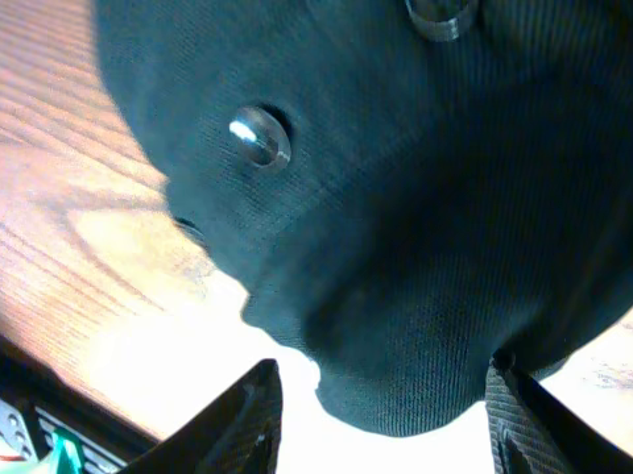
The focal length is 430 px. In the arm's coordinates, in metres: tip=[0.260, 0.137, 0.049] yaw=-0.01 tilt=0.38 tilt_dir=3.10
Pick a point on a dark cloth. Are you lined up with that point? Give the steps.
Dark cloth: at (545, 158)
Where the gripper would land: (423, 315)
Offset right in the picture ≈ 0.027 m
Offset up in the picture ≈ 0.043 m
Picture right, in the arm's axes = (cos(yaw), sin(yaw)) = (cos(-0.01), sin(-0.01)) = (1.000, -0.010)
Picture up, in the arm's axes = (-sin(yaw), cos(yaw)) = (0.010, 1.000)
Move = offset right × picture right + offset up × picture up = 0.027 × (1.000, -0.010) + 0.043 × (0.010, 1.000) = (0.027, 0.043) m
New position = tip + move = (0.260, 0.137) + (0.027, 0.043) = (0.287, 0.180) m
Length of the move = √(0.027² + 0.043²) = 0.051 m
Lined up (within 0.02 m)? 0.051 ≥ 0.02, so no
